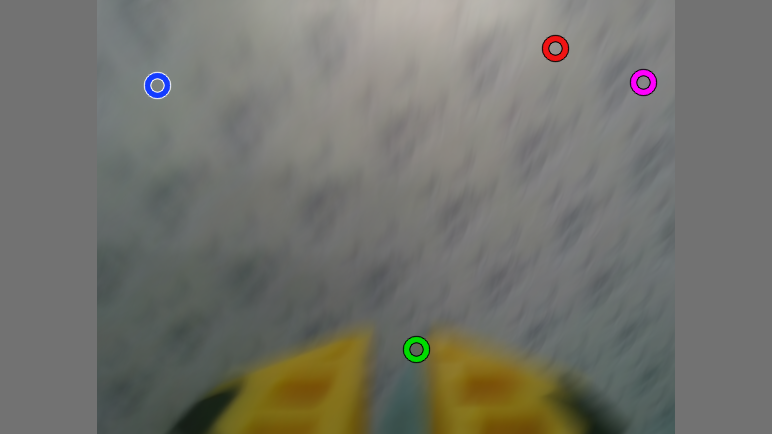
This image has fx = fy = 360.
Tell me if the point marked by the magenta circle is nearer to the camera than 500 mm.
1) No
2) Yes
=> 2
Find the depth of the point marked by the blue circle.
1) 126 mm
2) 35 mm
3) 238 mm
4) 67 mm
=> 3
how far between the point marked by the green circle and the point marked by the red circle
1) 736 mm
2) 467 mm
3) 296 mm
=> 3
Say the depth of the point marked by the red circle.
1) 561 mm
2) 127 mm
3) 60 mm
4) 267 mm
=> 4
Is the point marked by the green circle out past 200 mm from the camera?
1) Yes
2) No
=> 1
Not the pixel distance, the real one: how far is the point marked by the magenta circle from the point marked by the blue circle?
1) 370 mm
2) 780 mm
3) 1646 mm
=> 1
